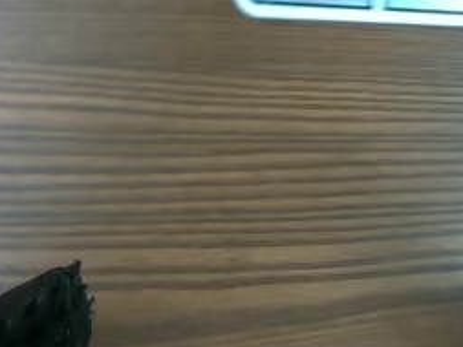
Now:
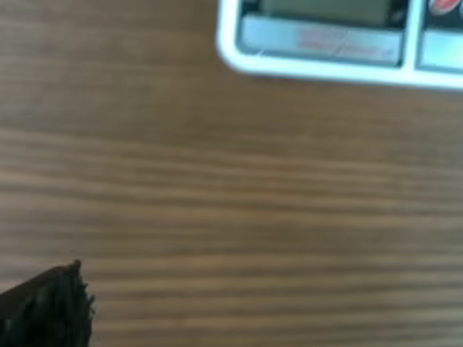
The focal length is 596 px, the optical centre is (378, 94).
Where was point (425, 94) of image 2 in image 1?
[392, 28]
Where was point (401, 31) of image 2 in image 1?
out of view
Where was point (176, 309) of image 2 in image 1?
[217, 194]
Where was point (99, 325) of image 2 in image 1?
[163, 207]
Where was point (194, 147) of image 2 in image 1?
[223, 75]
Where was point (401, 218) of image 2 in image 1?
[380, 124]
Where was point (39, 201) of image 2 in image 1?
[115, 118]
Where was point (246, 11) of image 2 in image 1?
out of view
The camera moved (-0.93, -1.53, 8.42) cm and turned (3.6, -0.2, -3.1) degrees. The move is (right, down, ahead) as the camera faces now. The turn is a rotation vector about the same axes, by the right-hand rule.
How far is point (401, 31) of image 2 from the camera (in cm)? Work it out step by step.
In image 1: out of view, so can't triangulate
Depth ≈ 24.2 cm
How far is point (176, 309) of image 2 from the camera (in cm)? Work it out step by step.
In image 1: (217, 194)
Lens distortion: small
With the camera's turn undone = (217, 194) rotated by (-3.6, 0.2, 3.1) degrees = (211, 224)
Disparity in y = 224 - 309 = -85 px
Pixels from centre = 224 - 94 = 130 px
Depth = (focal length × move down - pixels from centre × move ahead) / disparity = (596 × (-1.53) - 130 × 8.42) / (-85) = (-911.88 - 1094.6) / (-85) = -2006.48 / (-85) = 23.6 cm
